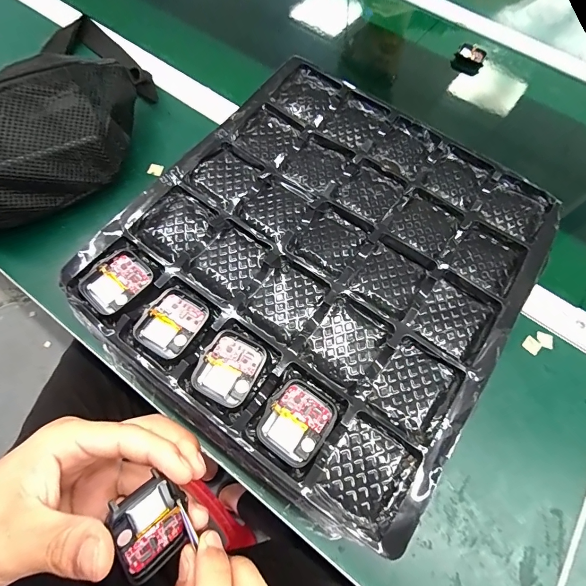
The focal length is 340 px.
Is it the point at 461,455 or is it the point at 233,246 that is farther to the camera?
the point at 461,455

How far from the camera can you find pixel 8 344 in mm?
1036

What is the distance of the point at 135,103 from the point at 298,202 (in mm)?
296

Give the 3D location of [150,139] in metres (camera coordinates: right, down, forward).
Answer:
(-0.183, -0.197, 0.442)

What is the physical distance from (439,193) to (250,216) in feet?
0.507

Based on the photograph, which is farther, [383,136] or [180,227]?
[383,136]

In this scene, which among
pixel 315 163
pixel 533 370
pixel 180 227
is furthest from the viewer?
pixel 533 370

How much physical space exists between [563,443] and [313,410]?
0.876ft

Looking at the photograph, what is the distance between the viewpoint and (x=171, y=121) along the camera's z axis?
48.0 centimetres

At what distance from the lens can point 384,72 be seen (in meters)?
1.103

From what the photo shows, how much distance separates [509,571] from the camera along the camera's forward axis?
0.900 feet

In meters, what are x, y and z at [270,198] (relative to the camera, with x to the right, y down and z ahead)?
(-0.018, -0.075, 0.273)

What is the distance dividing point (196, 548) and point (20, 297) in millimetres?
1204

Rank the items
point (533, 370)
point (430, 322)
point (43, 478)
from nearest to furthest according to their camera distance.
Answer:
point (43, 478)
point (430, 322)
point (533, 370)

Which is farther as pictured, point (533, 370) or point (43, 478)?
point (533, 370)

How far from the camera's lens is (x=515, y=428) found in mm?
317

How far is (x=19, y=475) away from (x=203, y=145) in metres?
0.244

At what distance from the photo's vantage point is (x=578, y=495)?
0.982ft

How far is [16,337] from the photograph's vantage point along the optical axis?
104.5 centimetres

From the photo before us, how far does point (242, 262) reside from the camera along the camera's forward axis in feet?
0.821

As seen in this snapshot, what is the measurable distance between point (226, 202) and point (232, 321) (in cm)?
9.7

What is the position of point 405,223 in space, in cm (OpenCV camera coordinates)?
(8.7, -5.4, 26.5)

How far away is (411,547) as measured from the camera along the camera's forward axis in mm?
279
